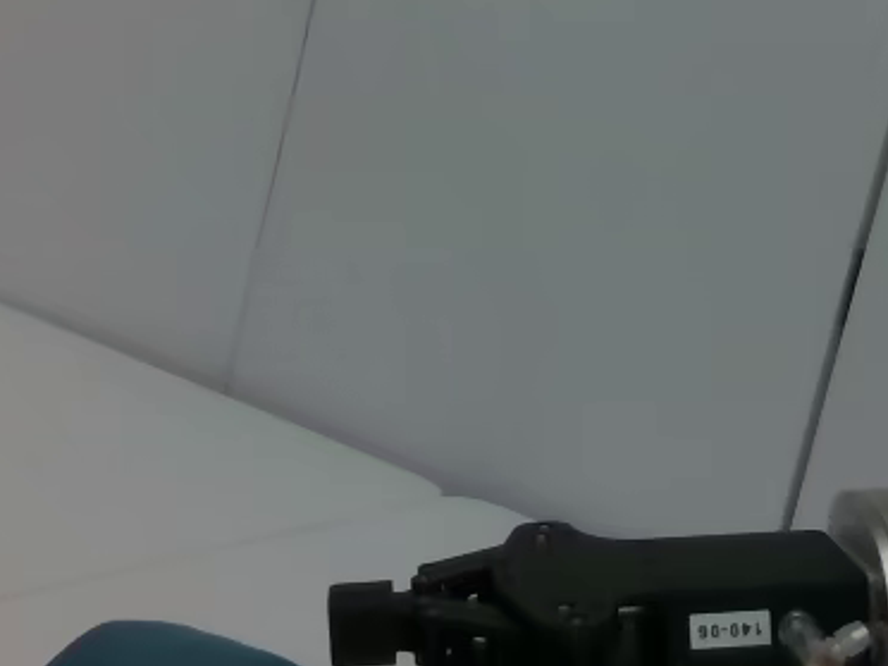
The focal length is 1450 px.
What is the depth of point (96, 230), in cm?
104.9
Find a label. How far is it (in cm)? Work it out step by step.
Location: (722, 629)
Edges: (690, 632), (768, 628)
Apparent size = √((768 − 690)² + (632 − 628)²) = 78 px
Real size ≈ 2.3 cm
Distance = focal length × real size / apparent size = 1450 × 2.3 / 78 = 42.8 cm
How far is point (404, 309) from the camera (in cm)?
91.6
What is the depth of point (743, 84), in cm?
80.8
